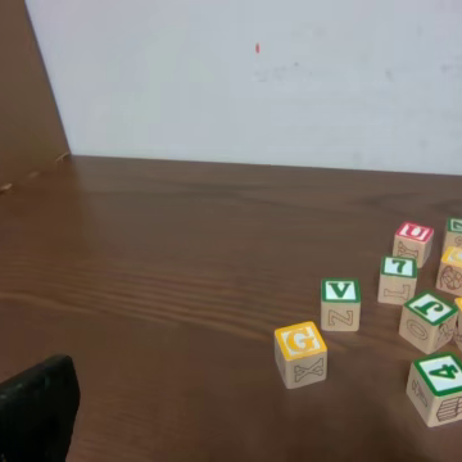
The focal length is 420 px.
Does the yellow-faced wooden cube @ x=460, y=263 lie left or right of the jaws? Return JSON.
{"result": "right"}
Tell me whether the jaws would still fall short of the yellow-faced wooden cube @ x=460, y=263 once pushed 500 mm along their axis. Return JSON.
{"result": false}
